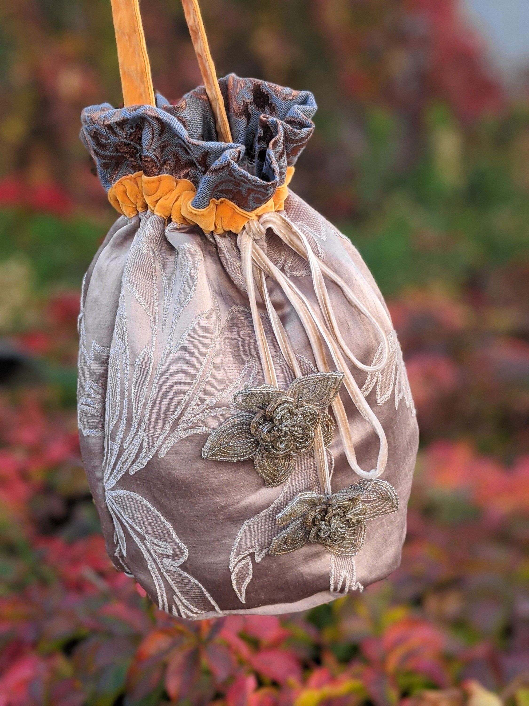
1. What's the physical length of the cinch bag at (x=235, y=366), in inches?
About 11.2 inches.
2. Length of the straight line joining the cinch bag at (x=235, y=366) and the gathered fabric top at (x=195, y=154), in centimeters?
About 11.3 centimeters.
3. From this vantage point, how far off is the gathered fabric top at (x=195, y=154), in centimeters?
About 52.6 centimeters.
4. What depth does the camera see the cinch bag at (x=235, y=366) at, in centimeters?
About 53.7 centimeters.
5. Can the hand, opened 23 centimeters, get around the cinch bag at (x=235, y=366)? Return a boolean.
True
